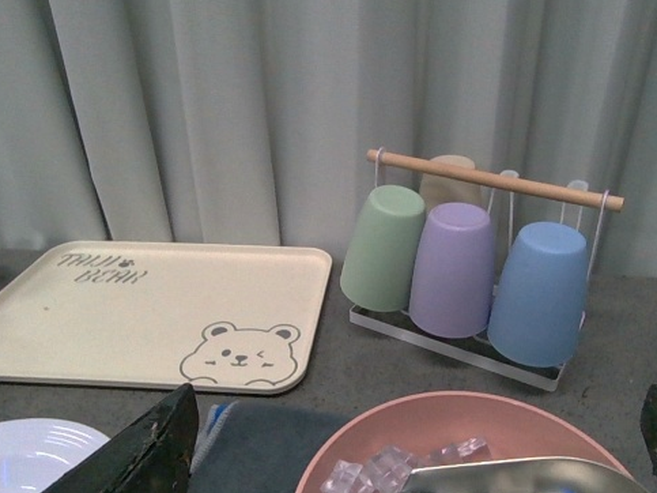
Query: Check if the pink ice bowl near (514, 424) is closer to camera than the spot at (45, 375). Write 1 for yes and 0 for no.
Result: 1
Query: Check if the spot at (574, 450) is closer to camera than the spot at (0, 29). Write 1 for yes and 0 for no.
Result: 1
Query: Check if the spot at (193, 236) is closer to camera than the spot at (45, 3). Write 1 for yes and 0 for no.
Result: 0
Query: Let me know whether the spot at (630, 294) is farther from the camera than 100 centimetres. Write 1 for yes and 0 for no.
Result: 0
